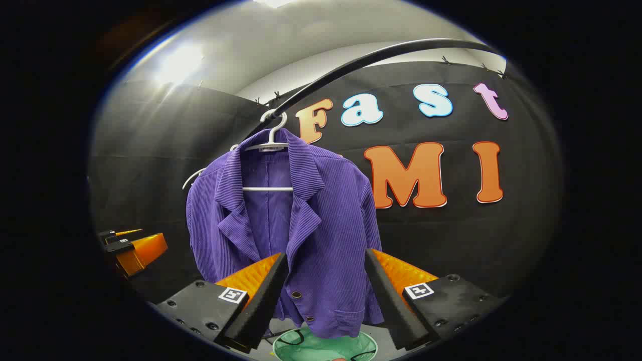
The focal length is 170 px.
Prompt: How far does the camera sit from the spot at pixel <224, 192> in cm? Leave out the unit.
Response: 27.7

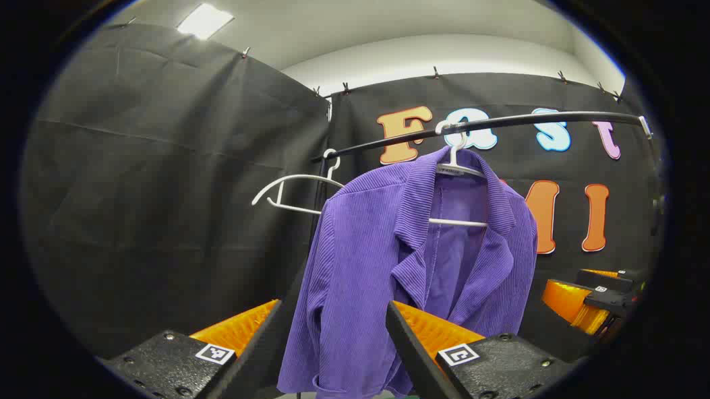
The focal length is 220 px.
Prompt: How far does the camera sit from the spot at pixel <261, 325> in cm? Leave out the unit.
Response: 9.4

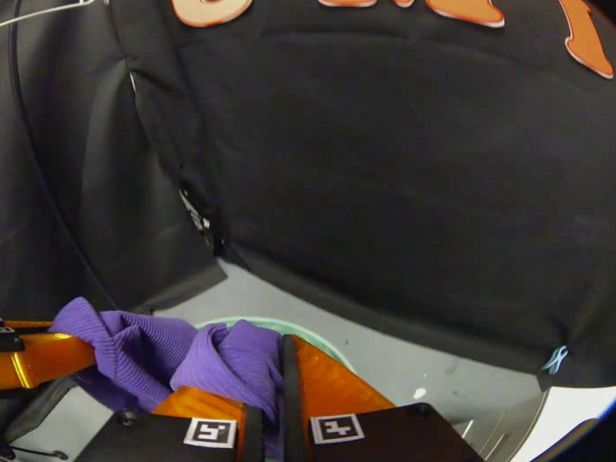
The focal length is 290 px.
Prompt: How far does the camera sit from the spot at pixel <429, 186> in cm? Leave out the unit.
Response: 58.0

